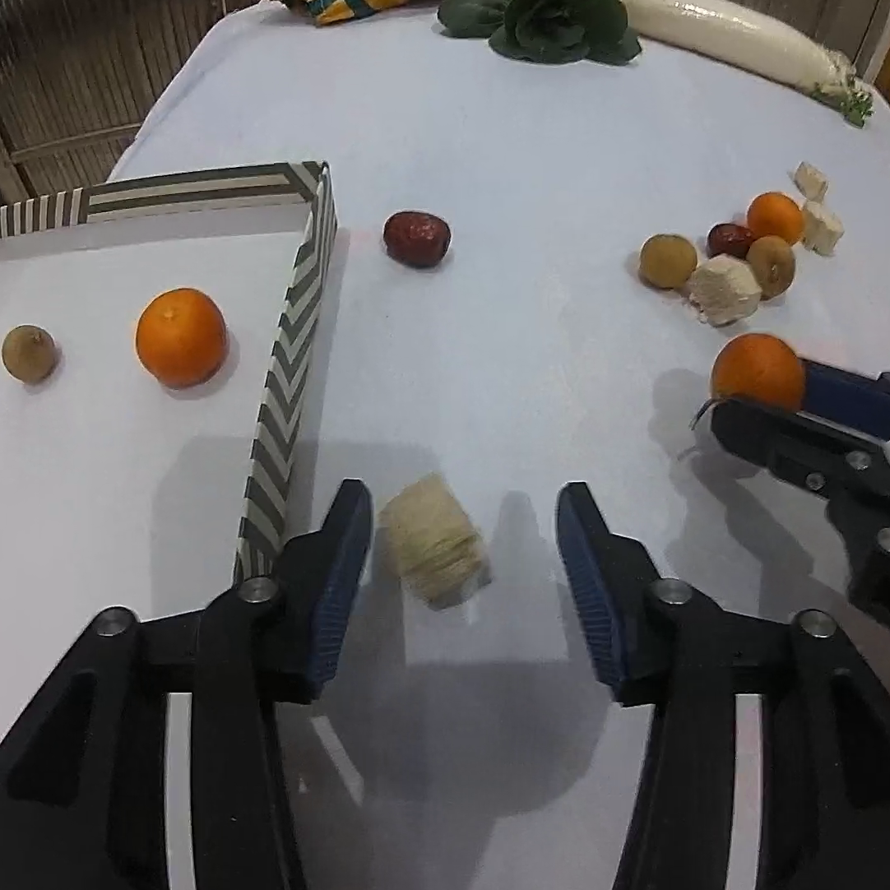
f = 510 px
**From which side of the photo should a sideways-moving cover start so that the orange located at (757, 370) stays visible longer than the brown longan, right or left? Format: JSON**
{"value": "left"}

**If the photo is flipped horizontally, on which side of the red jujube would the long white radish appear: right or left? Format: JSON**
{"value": "left"}

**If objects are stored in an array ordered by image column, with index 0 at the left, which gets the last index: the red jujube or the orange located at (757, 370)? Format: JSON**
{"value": "the orange"}

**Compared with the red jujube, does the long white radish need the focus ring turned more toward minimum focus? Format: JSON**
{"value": "no"}

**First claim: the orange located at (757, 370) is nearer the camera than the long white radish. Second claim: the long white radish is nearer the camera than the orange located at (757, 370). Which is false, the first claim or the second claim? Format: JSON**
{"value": "the second claim"}

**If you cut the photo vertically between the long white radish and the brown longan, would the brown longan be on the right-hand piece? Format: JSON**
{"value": "no"}

